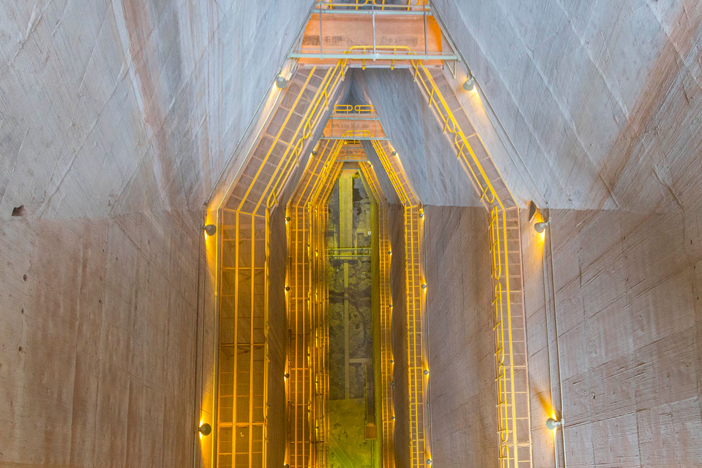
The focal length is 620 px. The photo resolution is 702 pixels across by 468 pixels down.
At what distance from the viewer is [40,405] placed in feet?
17.0

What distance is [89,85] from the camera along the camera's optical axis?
17.5ft

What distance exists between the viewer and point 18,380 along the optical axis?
15.9 ft

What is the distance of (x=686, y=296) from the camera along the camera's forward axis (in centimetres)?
632

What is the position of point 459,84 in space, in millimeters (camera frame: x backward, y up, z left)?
(-11359, 2745, -1997)

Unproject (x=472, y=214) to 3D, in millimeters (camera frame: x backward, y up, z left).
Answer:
(-12961, 418, -2549)

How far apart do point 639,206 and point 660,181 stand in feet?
1.96

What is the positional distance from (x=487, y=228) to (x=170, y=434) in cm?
668

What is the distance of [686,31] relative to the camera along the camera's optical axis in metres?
5.39

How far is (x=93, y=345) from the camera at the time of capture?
6344 millimetres

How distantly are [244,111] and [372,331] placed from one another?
66.2 ft

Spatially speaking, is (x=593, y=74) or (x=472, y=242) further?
(x=472, y=242)

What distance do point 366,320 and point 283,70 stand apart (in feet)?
64.6

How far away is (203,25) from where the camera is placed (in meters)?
7.52

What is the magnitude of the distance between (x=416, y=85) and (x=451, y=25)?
73.2 inches

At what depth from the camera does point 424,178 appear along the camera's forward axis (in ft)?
55.2

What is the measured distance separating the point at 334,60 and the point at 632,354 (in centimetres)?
754

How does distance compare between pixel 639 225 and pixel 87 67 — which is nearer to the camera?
pixel 87 67

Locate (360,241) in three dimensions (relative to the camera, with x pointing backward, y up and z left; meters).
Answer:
(-30.62, -0.35, -0.47)

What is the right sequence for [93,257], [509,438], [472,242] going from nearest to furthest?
1. [93,257]
2. [509,438]
3. [472,242]

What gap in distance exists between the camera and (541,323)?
1023cm

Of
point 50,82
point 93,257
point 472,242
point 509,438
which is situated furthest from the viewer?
point 472,242

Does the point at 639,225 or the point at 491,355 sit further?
the point at 491,355
